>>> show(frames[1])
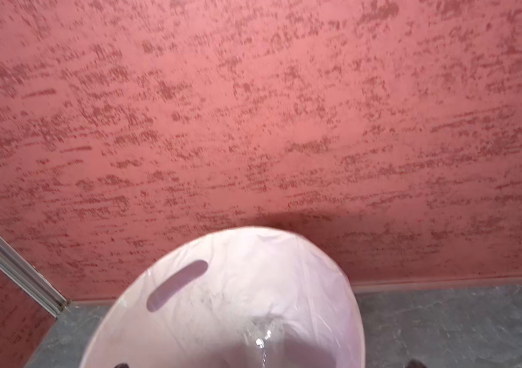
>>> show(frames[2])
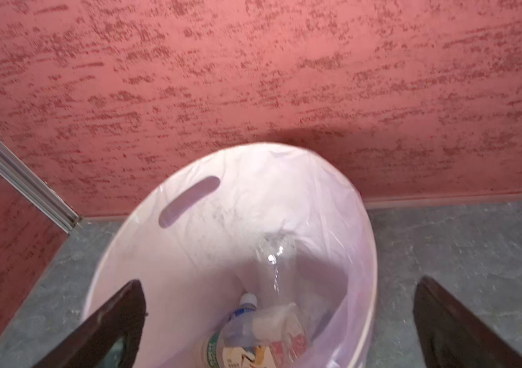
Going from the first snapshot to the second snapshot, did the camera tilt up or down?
down
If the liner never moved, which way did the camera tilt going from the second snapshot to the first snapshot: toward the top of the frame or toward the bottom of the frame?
toward the top of the frame
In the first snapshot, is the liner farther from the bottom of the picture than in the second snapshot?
no
